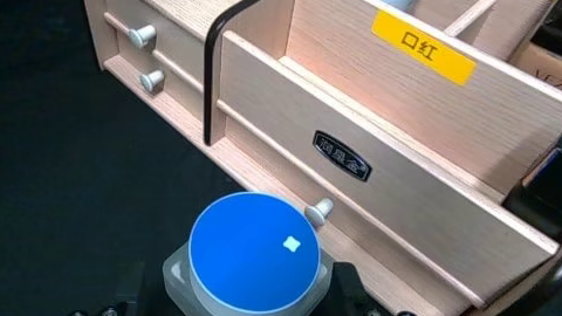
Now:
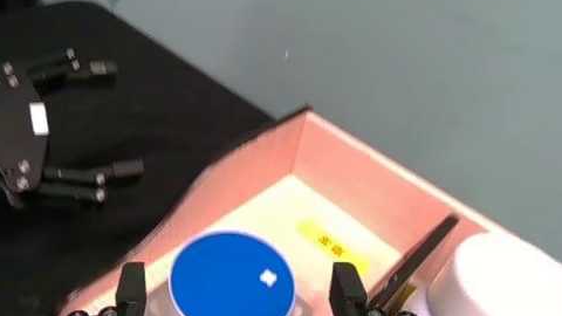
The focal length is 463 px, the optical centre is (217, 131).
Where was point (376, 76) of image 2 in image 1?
out of view
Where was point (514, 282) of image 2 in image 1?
out of view
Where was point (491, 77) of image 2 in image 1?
out of view
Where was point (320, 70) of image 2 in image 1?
out of view
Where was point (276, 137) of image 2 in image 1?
out of view
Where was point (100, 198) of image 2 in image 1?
out of view
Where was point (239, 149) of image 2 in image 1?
out of view
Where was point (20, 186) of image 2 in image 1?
out of view
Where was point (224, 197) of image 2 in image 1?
out of view
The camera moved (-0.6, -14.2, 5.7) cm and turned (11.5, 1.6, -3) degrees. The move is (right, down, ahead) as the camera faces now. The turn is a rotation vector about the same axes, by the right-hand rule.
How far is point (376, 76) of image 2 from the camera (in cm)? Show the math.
Same point in image 1: out of view, so can't triangulate
Depth by eye ~ 42.1 cm
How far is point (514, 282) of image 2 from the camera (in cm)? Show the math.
Same point in image 1: out of view, so can't triangulate
Depth by eye ~ 14.1 cm
